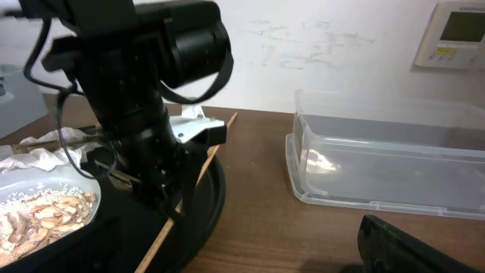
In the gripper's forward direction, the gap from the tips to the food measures 149 mm.
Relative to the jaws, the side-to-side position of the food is 237 mm left.
